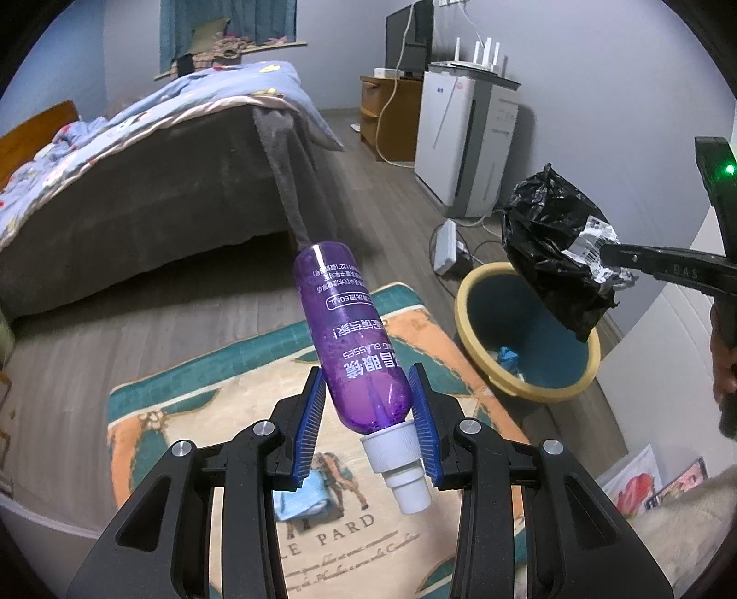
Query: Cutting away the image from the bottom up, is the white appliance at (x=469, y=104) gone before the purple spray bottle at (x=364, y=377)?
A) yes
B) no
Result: B
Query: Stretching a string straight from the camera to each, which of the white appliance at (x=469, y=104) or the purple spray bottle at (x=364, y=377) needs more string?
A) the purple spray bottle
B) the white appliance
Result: B
